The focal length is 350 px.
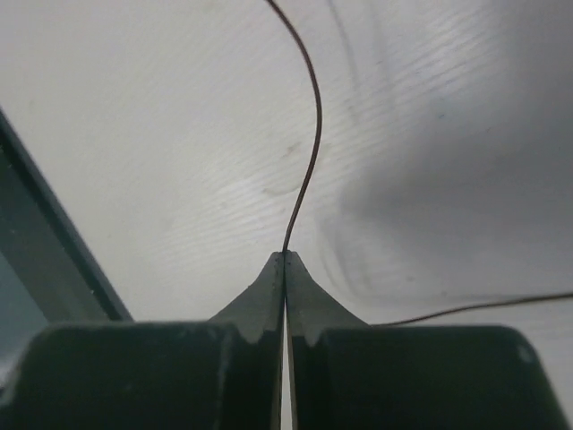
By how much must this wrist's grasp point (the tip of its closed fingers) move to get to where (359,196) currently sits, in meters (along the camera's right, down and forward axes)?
(0.036, -0.029, 0.017)

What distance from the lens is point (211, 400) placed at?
0.097 ft

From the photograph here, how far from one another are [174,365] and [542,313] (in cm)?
16.8

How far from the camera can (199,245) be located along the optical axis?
235 mm

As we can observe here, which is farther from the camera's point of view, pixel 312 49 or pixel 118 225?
pixel 118 225

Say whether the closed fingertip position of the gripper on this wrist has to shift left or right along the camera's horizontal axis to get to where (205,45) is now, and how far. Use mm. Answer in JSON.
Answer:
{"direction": "left", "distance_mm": 40}

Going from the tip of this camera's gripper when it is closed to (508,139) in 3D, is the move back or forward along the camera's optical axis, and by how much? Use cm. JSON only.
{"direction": "back", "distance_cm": 2.0}

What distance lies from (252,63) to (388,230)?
103 millimetres

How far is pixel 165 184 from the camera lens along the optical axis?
227mm

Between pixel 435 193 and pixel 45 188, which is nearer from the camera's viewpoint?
pixel 435 193

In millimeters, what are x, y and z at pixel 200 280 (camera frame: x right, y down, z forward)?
(-61, 43, 248)

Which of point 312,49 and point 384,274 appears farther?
point 384,274

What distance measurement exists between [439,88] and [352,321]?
0.102 meters

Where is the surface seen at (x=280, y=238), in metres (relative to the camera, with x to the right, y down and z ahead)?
(-0.004, 0.011, 0.199)

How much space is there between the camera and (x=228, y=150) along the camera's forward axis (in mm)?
192

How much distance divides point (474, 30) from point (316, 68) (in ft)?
0.202

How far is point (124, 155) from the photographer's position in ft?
0.770

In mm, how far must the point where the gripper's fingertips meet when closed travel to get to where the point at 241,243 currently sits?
71

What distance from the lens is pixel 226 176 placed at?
7.87 inches

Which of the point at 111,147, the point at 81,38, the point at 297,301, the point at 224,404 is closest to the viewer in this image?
the point at 224,404

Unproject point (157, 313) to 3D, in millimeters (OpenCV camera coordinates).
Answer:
(-110, 80, 295)

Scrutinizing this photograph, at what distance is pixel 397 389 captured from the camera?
1.17 inches

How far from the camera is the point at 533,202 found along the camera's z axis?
13.3 centimetres

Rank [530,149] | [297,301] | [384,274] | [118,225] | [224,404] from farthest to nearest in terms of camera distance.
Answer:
1. [118,225]
2. [384,274]
3. [530,149]
4. [297,301]
5. [224,404]

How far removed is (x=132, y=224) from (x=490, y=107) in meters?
0.237

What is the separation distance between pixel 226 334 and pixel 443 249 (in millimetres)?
145

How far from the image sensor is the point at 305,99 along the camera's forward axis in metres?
0.160
